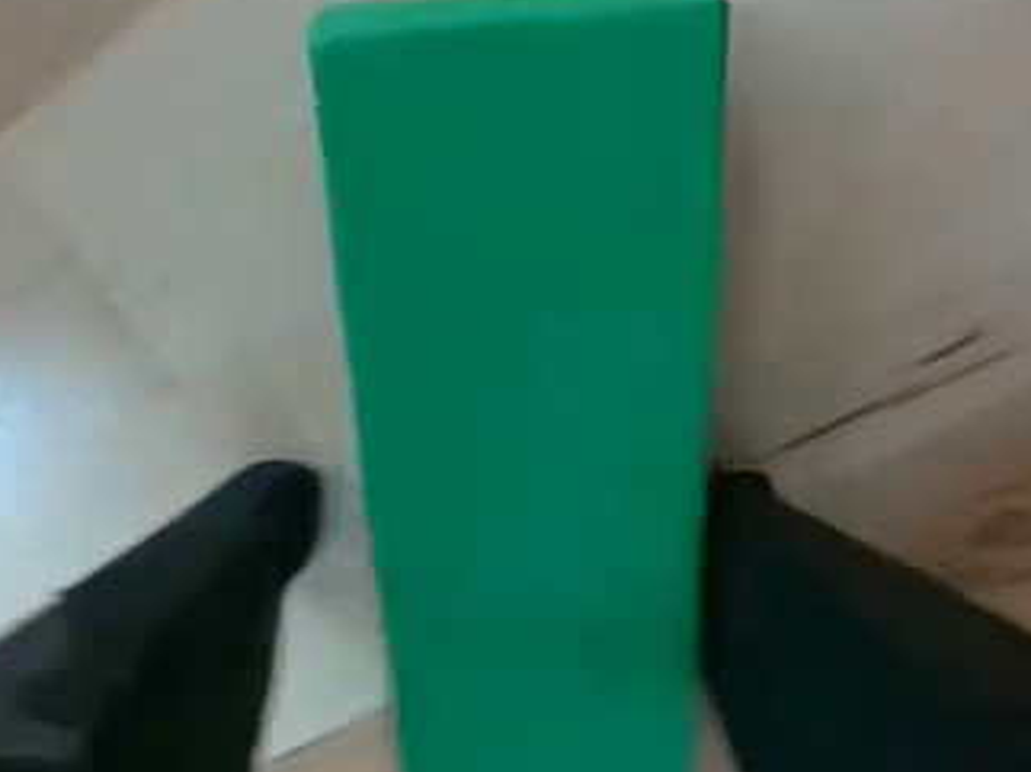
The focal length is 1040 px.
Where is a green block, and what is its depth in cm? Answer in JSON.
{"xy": [520, 104], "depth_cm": 7.4}
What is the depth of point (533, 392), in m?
0.084
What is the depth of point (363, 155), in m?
0.076
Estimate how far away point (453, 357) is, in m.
0.083
